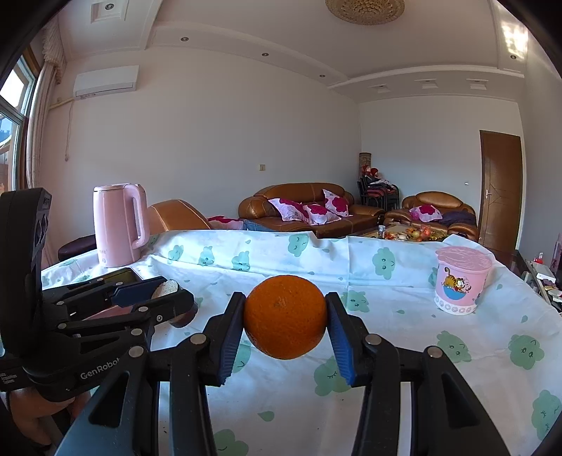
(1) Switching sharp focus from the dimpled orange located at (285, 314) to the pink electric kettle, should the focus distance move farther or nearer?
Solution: farther
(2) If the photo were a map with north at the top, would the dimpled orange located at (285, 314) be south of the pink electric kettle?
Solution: yes
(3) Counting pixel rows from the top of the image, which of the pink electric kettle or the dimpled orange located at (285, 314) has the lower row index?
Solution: the pink electric kettle
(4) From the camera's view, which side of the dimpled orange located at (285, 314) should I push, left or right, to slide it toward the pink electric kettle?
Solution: right
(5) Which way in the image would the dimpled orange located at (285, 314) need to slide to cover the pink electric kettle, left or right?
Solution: left
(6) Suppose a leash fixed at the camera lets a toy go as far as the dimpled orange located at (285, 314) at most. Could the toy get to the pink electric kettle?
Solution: no
